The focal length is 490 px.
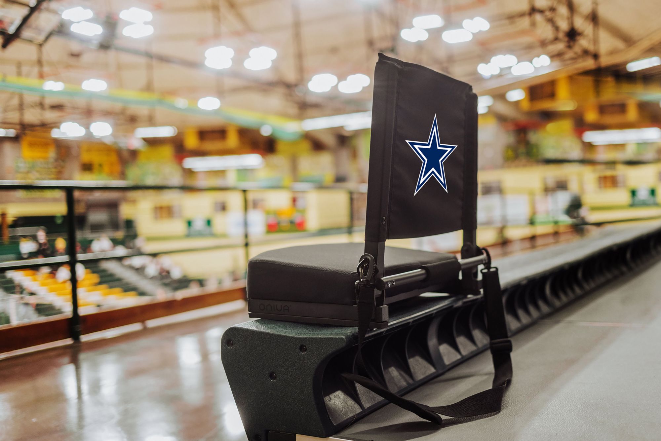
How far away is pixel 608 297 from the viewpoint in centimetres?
267

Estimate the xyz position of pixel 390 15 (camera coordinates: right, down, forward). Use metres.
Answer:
(1.28, -4.40, 10.41)

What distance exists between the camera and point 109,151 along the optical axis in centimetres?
1723

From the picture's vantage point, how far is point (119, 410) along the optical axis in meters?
1.60

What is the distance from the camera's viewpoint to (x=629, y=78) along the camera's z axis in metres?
14.4

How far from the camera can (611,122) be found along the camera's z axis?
16.0m

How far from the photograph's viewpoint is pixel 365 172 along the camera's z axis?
69.6 feet

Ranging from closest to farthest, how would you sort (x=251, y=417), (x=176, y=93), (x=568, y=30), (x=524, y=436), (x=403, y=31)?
(x=524, y=436) < (x=251, y=417) < (x=403, y=31) < (x=568, y=30) < (x=176, y=93)

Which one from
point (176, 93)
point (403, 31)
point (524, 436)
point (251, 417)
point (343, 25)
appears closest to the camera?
point (524, 436)

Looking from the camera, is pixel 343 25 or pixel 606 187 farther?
pixel 343 25

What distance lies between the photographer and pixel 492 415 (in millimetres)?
1121

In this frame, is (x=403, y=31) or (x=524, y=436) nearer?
(x=524, y=436)

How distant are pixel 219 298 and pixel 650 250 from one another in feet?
12.4

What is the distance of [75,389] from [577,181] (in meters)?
9.28

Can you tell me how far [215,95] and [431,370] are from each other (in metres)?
15.0

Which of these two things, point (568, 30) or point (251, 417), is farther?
point (568, 30)

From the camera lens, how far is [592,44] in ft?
37.5

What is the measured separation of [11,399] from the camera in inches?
68.9

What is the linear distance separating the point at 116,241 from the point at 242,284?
123 inches

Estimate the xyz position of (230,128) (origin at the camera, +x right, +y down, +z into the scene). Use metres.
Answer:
(-4.08, -3.74, 19.77)

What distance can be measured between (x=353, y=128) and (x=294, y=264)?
1881cm

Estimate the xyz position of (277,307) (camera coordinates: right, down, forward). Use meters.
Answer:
(-0.13, 0.22, 1.22)

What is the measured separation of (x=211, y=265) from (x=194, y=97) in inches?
233
